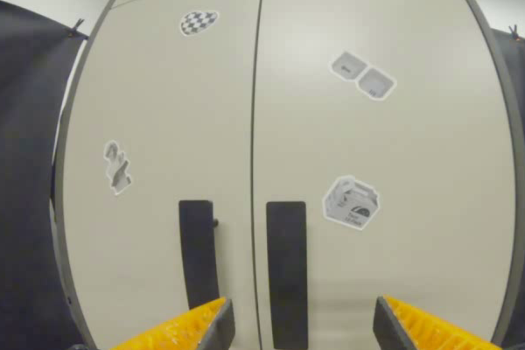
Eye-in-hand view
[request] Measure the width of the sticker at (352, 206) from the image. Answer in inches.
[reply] Just about 1.9in.
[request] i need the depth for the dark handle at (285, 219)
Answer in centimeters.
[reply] About 21.9cm.
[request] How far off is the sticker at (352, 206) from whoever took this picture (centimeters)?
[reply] 24.1cm or so.
